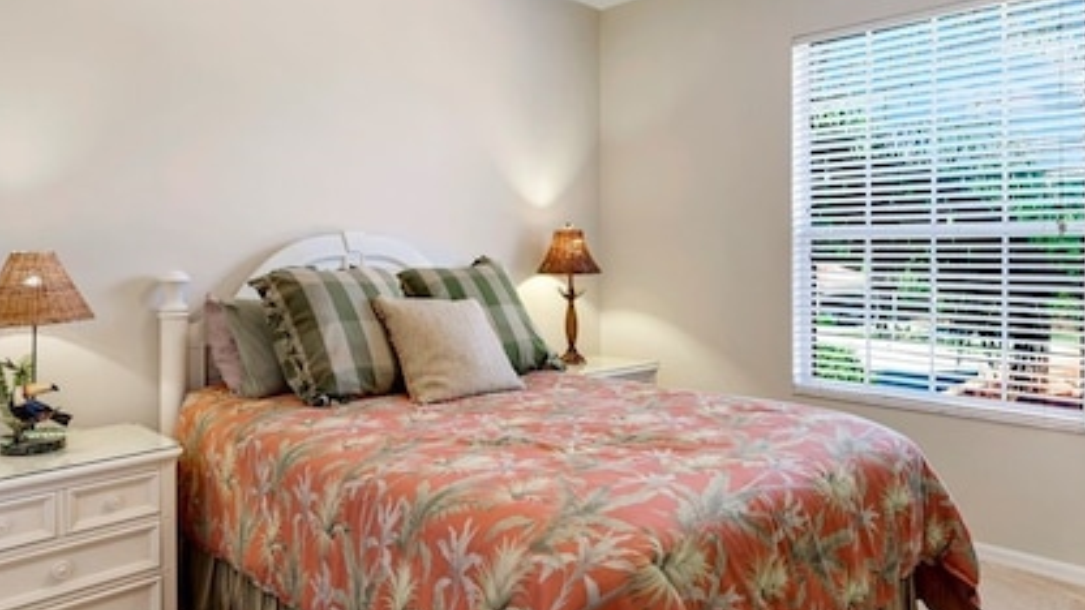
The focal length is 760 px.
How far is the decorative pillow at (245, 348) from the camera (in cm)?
265.4
